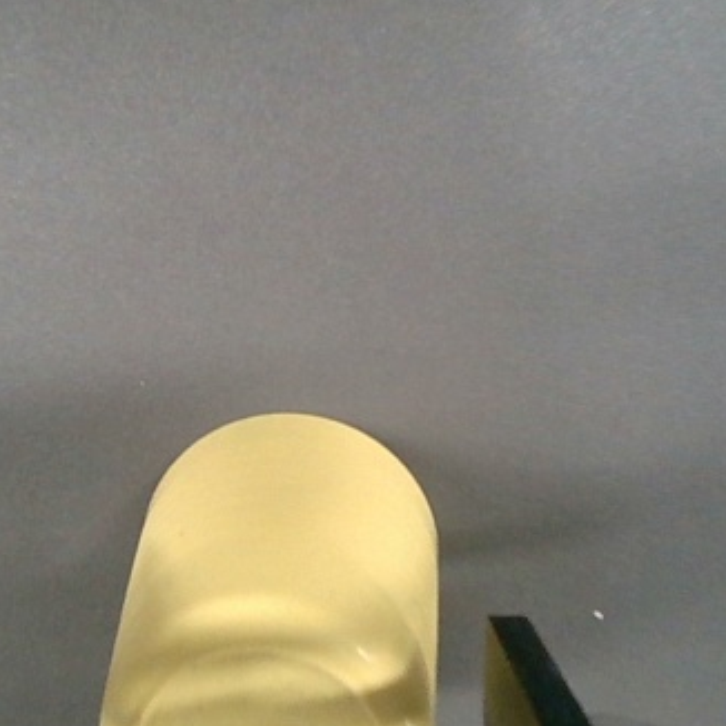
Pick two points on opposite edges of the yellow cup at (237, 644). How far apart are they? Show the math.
Actual span ≈ 5.8 cm
Edges: (116, 642), (434, 648)
Apparent span = √((434 - 116)² + (648 - 642)²) = 318 px
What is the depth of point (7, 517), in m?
0.23
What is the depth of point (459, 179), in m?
0.21
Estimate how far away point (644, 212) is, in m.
0.21
